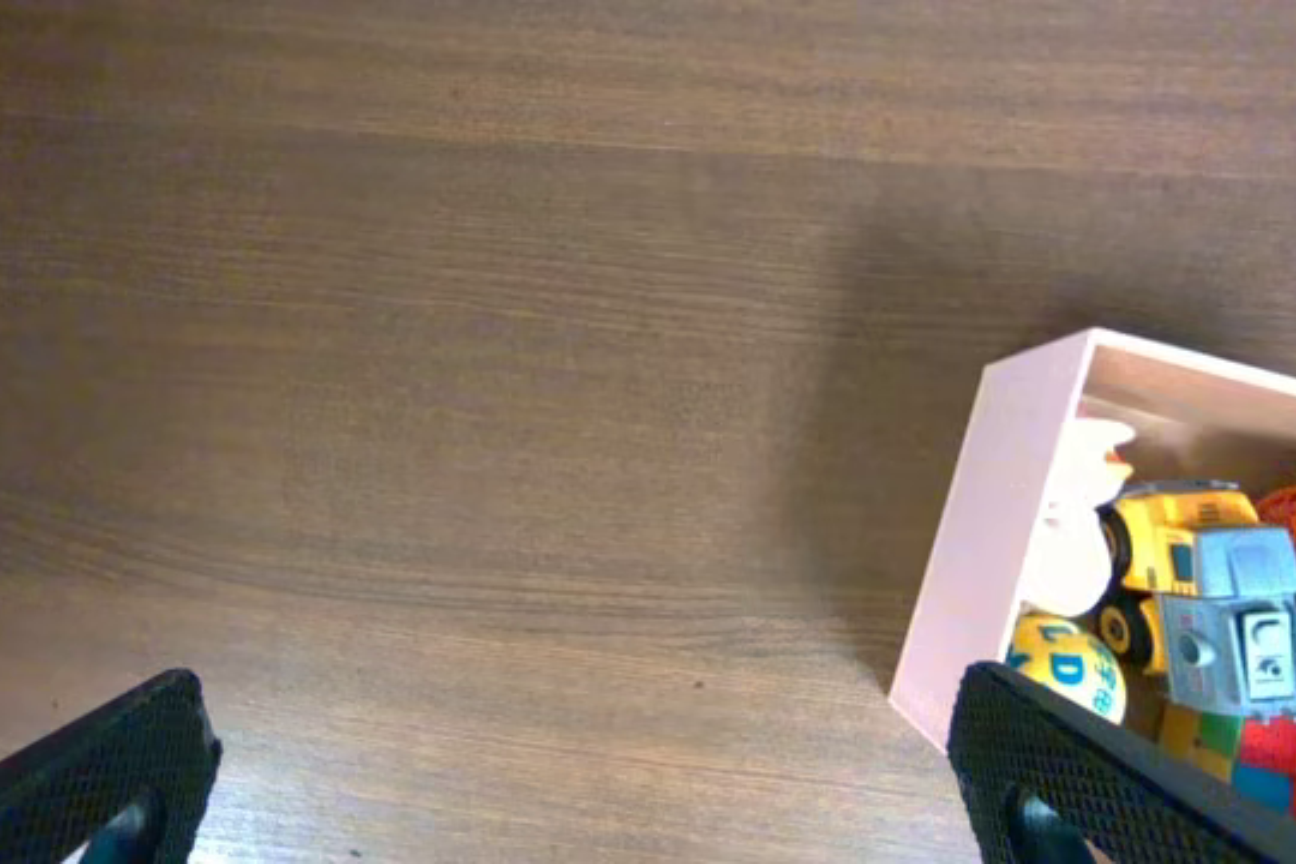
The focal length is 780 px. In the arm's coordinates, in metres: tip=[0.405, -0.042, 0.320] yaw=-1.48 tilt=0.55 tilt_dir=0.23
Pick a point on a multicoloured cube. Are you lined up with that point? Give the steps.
Multicoloured cube: pixel (1285, 759)
Where the gripper would land: (640, 552)
Offset right in the picture ≈ 0.286 m
Offset up in the picture ≈ -0.083 m
Picture right, in the arm's axes = (cos(yaw), sin(yaw)) = (cos(-1.48), sin(-1.48)) = (0.091, -0.996)
Picture up, in the arm's axes = (-sin(yaw), cos(yaw)) = (0.996, 0.091)
Move = offset right × picture right + offset up × picture up = 0.286 × (0.091, -0.996) + (-0.083) × (0.996, 0.091) = (-0.057, -0.292) m
Goal = tip + move = (0.405, -0.042) + (-0.057, -0.292) = (0.348, -0.334) m
Length of the move = √((-0.057)² + (-0.292)²) = 0.298 m
Lined up (within 0.02 m)? 0.298 ≥ 0.02, so no
